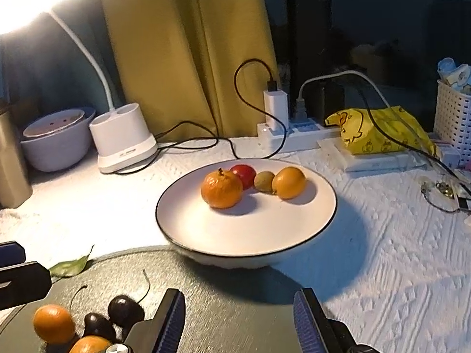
(1) Is it true that the large orange at (222, 188) is closer to the camera than the desk lamp?
1) no
2) yes
Solution: 2
(2) Would turning the camera to the right make the desk lamp drift toward the edge of the frame?
1) no
2) yes
Solution: 2
(3) If a fog effect that thickens with distance were added to this image, which of the desk lamp or the large orange at (222, 188) would look more washed out?
1) the desk lamp
2) the large orange
Solution: 1
(4) After a 180-degree roll of the camera about its lens axis, is the desk lamp pictured to the left or right of the large orange at (222, 188)?
1) right
2) left
Solution: 1
